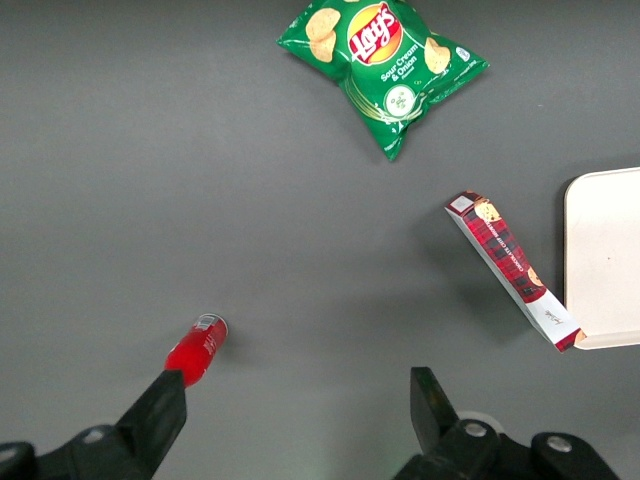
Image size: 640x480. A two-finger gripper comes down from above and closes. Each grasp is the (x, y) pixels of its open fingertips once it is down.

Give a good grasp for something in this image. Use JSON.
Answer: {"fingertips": [[497, 288], [533, 263]]}

